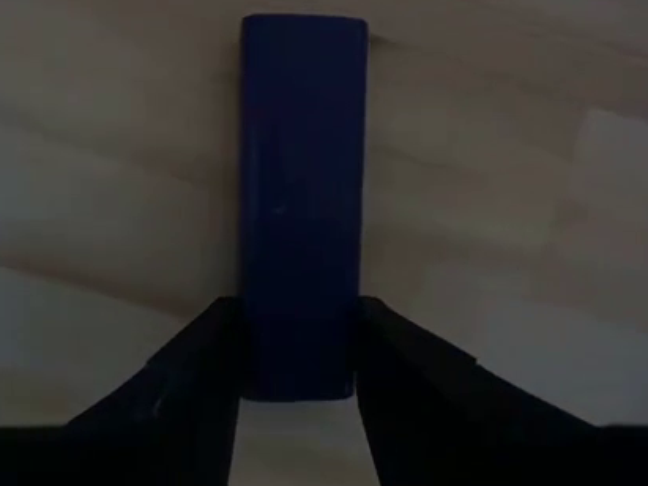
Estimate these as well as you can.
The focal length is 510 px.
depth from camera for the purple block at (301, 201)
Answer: The purple block at (301, 201) sits about 101 mm away.
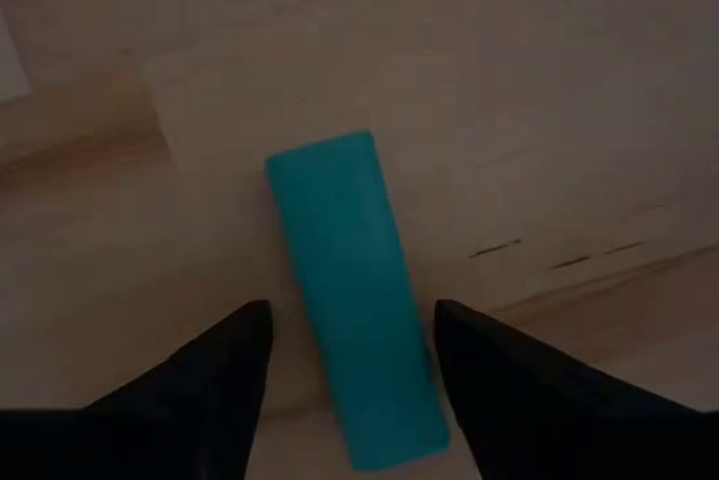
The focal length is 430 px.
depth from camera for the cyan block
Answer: The cyan block sits about 93 mm away.
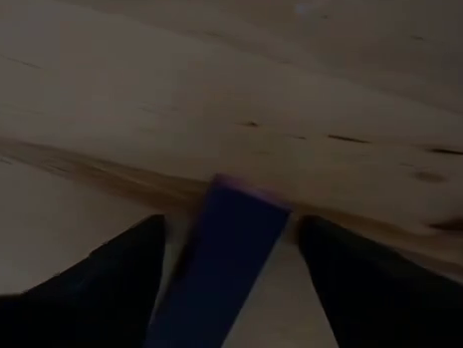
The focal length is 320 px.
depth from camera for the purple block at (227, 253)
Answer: The purple block at (227, 253) sits about 95 mm away.
